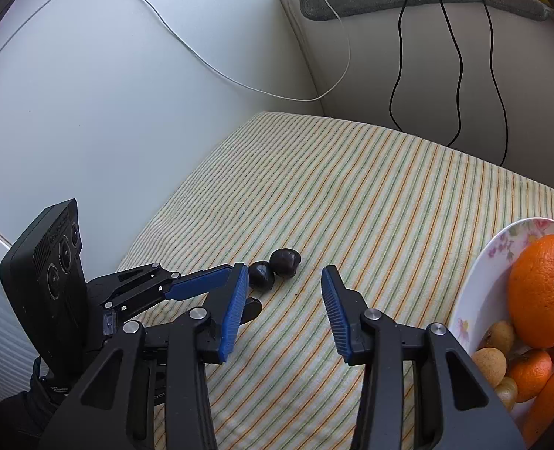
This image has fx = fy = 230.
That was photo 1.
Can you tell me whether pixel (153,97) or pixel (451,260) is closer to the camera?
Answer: pixel (451,260)
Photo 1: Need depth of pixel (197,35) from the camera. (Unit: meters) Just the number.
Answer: 0.238
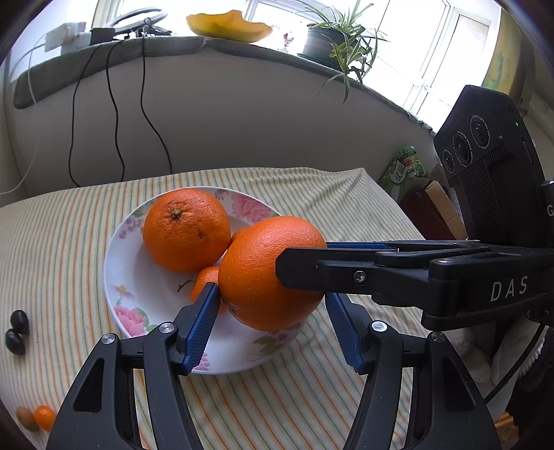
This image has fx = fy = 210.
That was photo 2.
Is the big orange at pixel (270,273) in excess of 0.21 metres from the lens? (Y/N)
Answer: N.
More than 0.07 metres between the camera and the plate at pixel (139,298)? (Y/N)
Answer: Y.
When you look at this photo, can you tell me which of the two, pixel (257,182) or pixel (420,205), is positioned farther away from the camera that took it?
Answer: pixel (420,205)
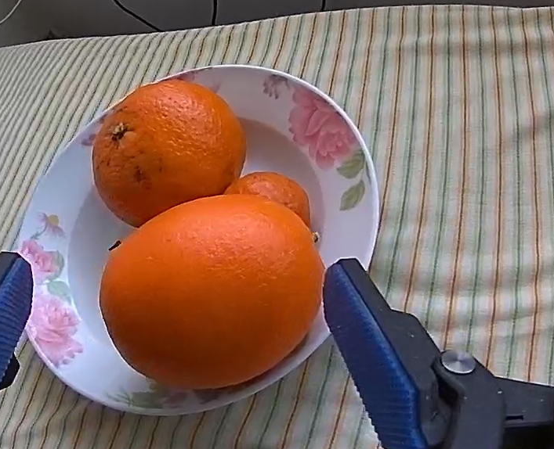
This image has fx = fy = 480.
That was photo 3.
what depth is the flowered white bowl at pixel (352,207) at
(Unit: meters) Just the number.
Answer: 0.200
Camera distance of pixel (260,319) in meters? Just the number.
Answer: 0.142
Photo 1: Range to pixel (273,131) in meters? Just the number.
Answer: 0.311
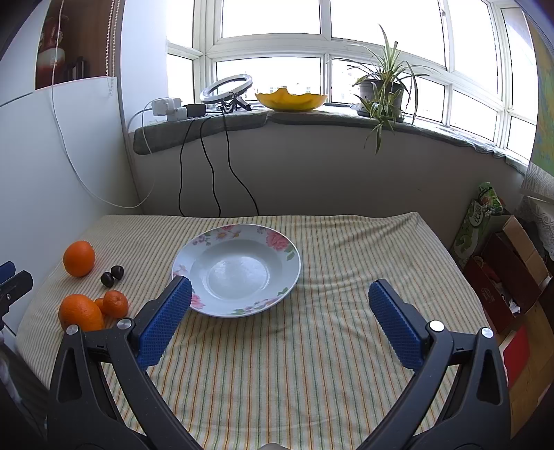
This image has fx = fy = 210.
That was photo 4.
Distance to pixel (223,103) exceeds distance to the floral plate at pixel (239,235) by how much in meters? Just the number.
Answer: 0.377
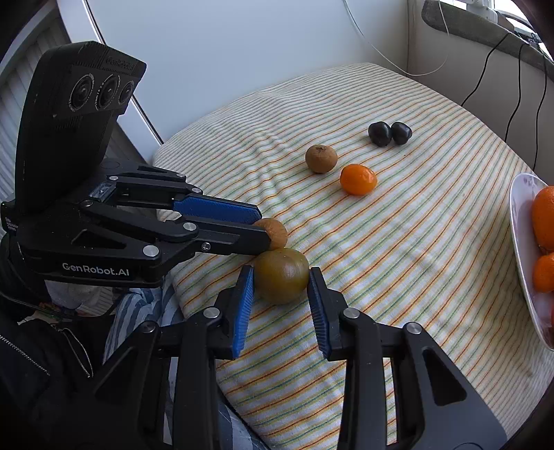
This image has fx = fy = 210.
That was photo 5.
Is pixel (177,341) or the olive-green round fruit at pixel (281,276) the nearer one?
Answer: pixel (177,341)
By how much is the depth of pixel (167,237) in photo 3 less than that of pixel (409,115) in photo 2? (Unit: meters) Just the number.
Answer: 0.397
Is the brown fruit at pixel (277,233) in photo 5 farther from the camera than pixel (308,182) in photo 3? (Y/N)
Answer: N.
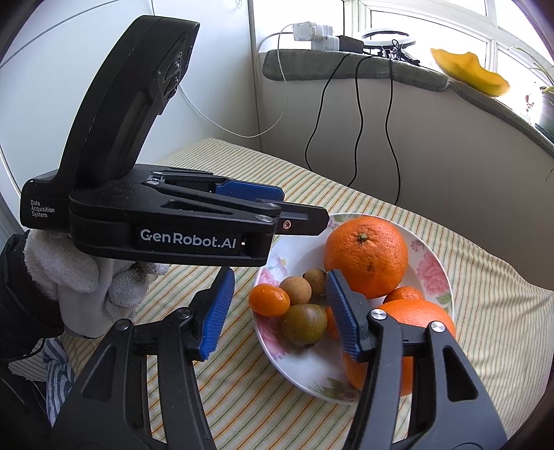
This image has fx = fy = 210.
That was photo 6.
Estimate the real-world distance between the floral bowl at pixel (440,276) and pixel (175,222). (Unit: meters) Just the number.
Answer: 0.215
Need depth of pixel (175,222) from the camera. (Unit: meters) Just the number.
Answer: 0.065
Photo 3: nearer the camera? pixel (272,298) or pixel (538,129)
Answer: pixel (272,298)
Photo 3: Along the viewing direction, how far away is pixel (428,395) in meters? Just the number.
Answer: 0.078
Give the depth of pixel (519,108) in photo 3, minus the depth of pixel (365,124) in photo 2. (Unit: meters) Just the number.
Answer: -0.310
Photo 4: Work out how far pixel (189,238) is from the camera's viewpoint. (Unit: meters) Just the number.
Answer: 0.383
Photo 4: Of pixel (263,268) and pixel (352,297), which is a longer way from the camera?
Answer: pixel (263,268)
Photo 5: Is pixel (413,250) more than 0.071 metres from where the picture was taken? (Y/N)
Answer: Y.
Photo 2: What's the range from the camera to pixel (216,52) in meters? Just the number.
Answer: 0.273
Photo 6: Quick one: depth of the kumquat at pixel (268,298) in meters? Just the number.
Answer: 0.136
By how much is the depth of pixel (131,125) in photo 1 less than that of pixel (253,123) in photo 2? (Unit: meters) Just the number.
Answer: 0.178
